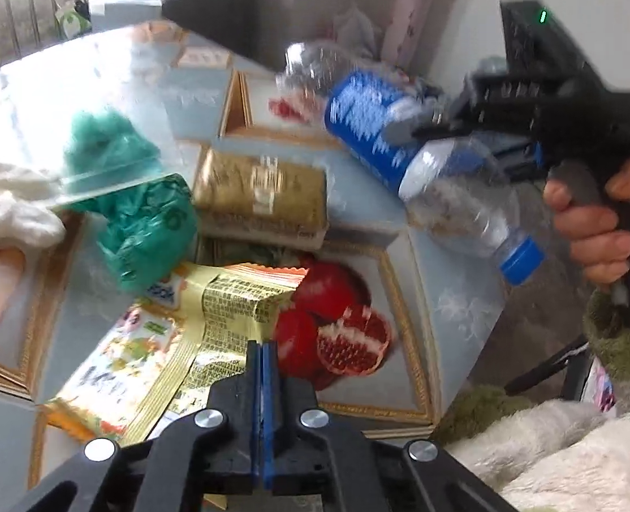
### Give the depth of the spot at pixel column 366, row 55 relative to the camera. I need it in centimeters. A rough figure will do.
Approx. 143 cm

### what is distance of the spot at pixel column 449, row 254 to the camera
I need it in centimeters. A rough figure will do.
Approx. 24 cm

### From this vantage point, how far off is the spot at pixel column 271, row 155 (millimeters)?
Approx. 262 mm

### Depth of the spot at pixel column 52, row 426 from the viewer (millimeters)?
Approx. 117 mm

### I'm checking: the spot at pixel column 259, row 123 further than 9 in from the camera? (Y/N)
Y

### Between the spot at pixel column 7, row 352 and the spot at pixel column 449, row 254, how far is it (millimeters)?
Approx. 291 mm

